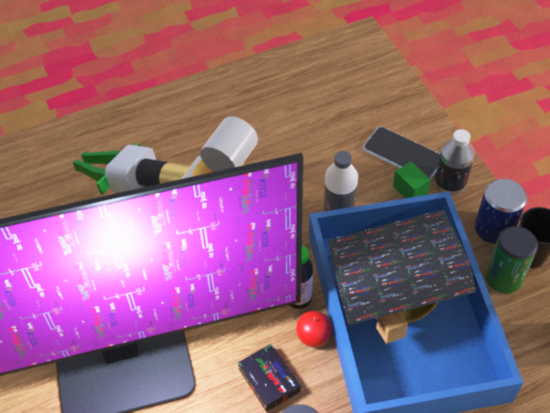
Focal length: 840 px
How far off is the block @ (x=392, y=327) from whoever took this picture? (in m) Answer in a sentence. -> The camera is 1.35 m from the block @ (x=392, y=327).
Find the real distance, not the image one, between the spot at (x=262, y=195) and the block @ (x=392, y=327). (in m) Tell me briefly. -> About 0.37 m.
Could you tell me how far apart the can @ (x=510, y=259) and the bottle @ (x=455, y=163) really are? (in m) Tell me briefly. -> About 0.23 m.
i need the depth for the spot at (x=149, y=411)
(in m) Tell me briefly. -> 1.37 m, roughly.
please estimate depth for the can @ (x=510, y=259)
(in m) Tell me briefly. -> Estimated at 1.40 m.
what's the real distance the spot at (x=68, y=361) to the box @ (x=269, y=377)
(in m) Answer in a sentence. -> I get 0.34 m.
